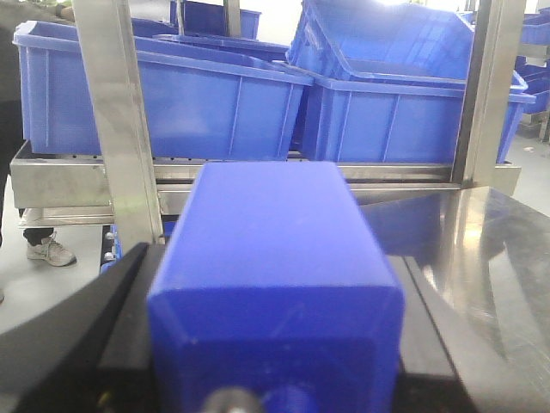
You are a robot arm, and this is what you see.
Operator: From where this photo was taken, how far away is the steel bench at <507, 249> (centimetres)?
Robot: 60 cm.
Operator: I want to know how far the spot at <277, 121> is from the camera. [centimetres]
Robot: 79 cm.
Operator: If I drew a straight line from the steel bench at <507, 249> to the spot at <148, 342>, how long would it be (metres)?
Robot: 0.64 m.
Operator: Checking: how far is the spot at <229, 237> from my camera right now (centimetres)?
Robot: 8 cm.
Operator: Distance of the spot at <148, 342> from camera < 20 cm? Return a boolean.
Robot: True
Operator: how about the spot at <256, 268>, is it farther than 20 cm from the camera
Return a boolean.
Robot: False
